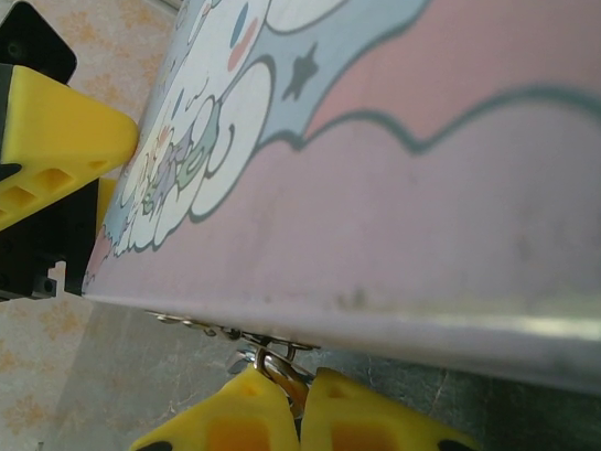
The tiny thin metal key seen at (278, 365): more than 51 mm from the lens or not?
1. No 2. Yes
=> 2
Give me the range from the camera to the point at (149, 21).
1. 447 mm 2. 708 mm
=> 2
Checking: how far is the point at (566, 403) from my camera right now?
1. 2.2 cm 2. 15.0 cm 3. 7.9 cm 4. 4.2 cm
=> 3
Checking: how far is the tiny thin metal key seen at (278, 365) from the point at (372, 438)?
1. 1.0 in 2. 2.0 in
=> 1
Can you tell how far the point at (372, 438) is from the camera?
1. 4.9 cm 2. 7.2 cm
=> 2
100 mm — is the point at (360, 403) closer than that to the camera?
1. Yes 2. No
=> 1
